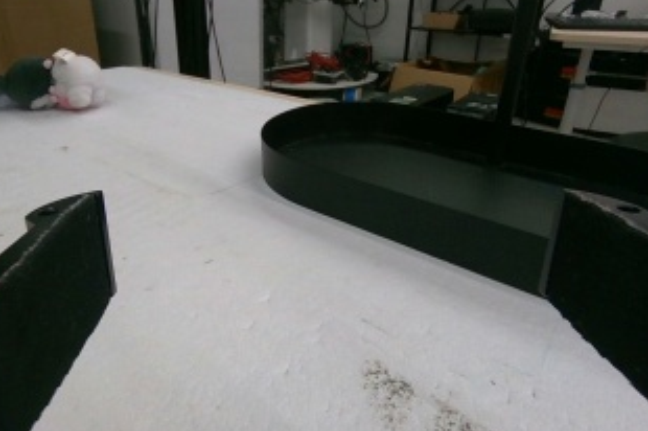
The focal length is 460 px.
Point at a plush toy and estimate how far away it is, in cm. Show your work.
Pixel: (44, 82)
Edge pixels: (33, 108), (35, 60)
Apparent size = √((35 - 33)² + (108 - 60)²) = 48 px
Physical size ≈ 5.1 cm
Distance = focal length × physical size / apparent size = 460 × 5.1 / 48 = 48.9 cm
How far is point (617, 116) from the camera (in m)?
1.576
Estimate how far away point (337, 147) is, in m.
0.379
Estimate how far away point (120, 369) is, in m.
0.169
